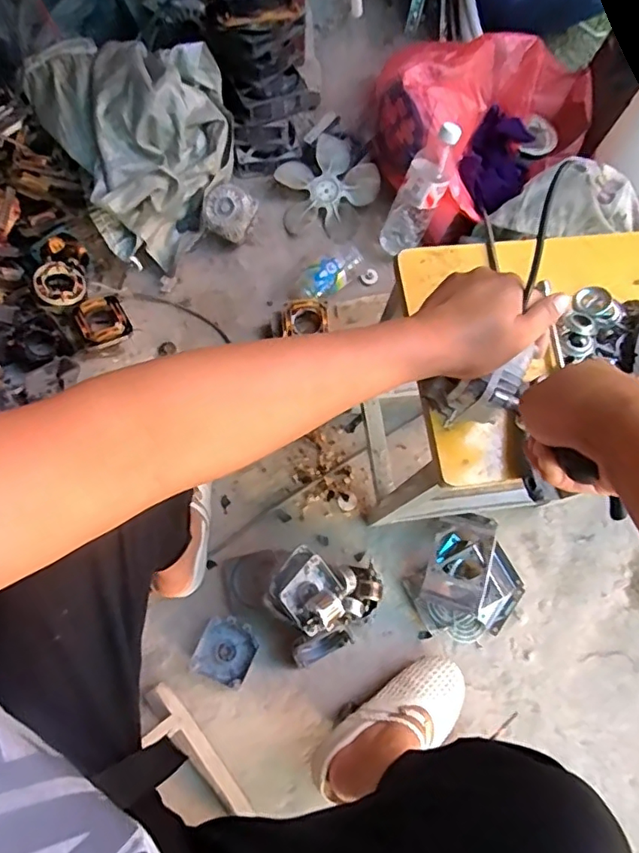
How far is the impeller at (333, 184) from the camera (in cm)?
103.9
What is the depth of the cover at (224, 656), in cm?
83.7
